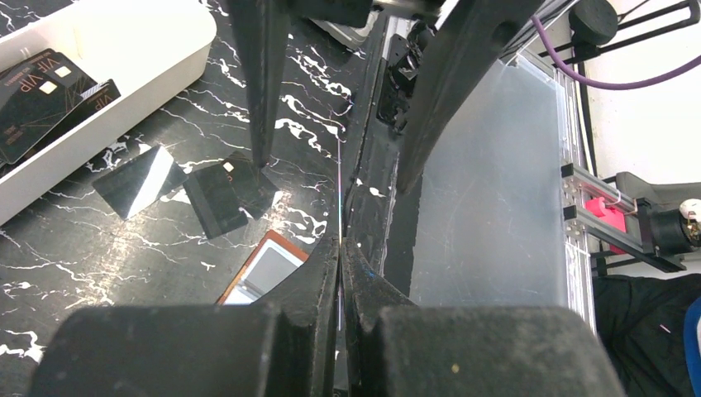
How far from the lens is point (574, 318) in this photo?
3.3 centimetres

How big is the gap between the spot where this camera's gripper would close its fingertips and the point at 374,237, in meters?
0.387

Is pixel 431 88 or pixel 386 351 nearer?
pixel 386 351

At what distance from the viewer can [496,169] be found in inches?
28.07

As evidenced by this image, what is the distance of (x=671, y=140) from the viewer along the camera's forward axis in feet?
6.111

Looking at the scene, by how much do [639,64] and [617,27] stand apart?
16.47 inches

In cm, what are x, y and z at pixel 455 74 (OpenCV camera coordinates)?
(4.1, -4.6, 12.9)

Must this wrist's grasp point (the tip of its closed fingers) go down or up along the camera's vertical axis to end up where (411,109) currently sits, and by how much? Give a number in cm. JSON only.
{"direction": "up", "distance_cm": 6.0}

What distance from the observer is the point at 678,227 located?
83.6cm

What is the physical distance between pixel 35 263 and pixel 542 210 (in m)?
0.825

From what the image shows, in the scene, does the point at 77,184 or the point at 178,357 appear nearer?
the point at 178,357

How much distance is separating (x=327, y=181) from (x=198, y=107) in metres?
0.198

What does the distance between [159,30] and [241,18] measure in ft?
1.306

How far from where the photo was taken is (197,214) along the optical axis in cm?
42.3

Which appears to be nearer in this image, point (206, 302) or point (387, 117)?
point (206, 302)

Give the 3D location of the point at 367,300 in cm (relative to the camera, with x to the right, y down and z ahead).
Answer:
(0.5, 2.2, 8.0)

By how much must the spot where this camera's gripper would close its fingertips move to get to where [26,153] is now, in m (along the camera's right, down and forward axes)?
(-0.270, -0.059, 0.153)

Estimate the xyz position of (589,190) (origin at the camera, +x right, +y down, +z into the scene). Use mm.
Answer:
(578, -27, 831)

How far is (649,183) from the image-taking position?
5.852ft

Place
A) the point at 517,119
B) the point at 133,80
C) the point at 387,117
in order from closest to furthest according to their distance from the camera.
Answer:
the point at 133,80 → the point at 387,117 → the point at 517,119

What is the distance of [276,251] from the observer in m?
0.446

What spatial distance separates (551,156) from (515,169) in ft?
0.505

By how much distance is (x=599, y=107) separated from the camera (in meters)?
2.296

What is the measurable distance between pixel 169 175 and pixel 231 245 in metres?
0.109

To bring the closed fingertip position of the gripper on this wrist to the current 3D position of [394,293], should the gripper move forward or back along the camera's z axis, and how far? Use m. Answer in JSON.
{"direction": "back", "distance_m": 0.062}

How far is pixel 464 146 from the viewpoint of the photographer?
68.6cm

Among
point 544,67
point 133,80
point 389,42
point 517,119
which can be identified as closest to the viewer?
point 133,80
